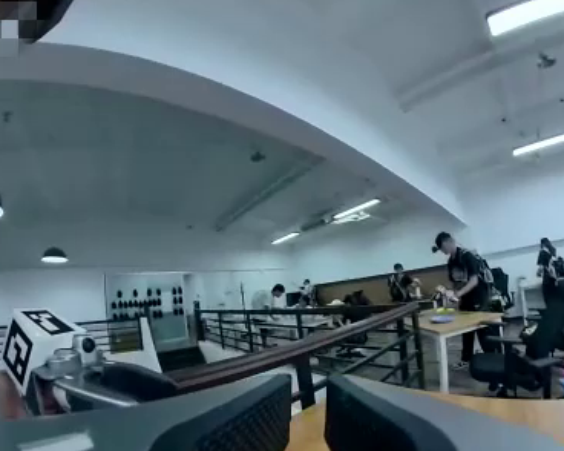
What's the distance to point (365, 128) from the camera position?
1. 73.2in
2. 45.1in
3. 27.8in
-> 1.
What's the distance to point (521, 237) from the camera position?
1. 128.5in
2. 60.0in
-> 1.
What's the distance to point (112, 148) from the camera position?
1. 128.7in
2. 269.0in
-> 1.
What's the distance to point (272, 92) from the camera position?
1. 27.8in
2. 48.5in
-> 2.
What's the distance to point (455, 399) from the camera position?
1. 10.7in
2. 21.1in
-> 2.
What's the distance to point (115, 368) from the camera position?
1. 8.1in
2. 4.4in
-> 1.
